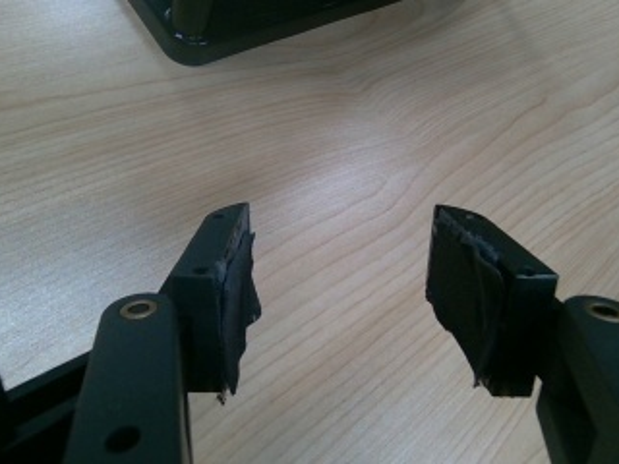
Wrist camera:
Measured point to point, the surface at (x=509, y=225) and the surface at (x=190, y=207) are 16.7 cm apart.
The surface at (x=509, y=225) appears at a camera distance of 22.8 cm.
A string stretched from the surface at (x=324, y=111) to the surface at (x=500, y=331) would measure 15.7 cm.
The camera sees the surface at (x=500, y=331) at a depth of 7.5 cm.
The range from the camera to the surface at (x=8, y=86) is 15.6 cm.
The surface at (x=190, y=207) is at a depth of 16.5 cm.
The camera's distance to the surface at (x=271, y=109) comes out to 19.7 cm.
